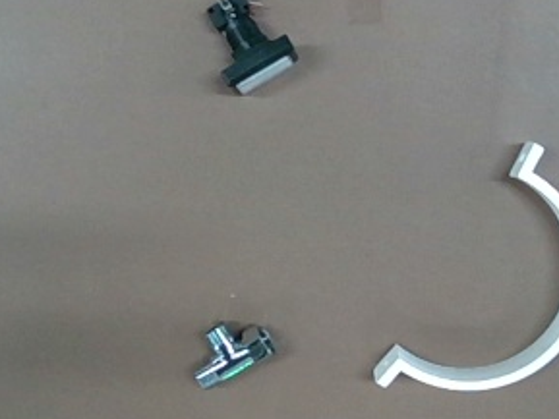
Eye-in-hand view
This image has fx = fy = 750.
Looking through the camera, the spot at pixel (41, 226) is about 53.6 centimeters away.
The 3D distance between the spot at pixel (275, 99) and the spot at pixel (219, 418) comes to 23.3 centimeters.
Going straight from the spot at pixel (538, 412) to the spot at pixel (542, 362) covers 4.6 centimeters.
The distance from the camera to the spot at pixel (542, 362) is 51.0 centimeters.
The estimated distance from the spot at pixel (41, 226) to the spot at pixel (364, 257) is 23.2 centimeters.
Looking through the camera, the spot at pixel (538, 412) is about 53.2 centimeters away.
